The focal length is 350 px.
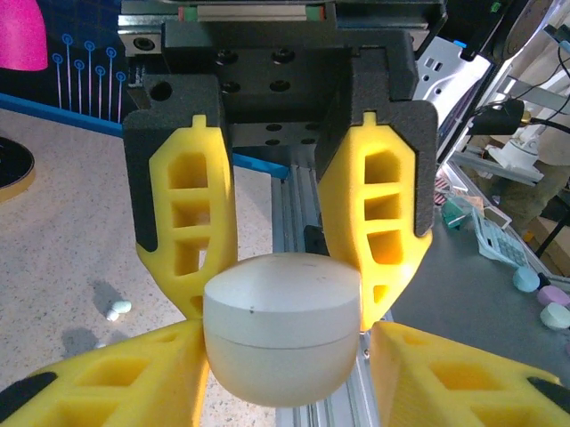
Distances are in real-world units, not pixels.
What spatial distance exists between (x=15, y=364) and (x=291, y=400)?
35.8 centimetres

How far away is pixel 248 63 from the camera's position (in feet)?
0.32

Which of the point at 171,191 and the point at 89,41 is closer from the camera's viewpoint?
the point at 171,191

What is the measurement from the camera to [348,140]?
0.321ft

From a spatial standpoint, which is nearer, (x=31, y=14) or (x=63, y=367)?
(x=63, y=367)

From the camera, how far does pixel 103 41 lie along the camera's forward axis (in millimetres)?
607

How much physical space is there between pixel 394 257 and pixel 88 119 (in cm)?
73.6

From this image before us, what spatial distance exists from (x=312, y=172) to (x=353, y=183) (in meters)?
0.67

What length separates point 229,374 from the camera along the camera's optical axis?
0.247ft

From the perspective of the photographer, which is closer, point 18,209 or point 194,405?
point 194,405

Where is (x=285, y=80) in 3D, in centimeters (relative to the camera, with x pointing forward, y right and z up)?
(10.8, 0.0, 4.1)

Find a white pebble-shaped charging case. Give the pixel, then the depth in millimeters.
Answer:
(280,329), 70 millimeters

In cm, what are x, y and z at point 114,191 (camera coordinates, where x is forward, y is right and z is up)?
(52.8, -26.1, 3.3)

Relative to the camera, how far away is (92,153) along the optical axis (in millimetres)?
584

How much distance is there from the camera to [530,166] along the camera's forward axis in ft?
3.69

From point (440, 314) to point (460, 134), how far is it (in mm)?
361

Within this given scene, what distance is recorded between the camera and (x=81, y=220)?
46.6cm

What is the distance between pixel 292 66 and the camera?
0.331 feet
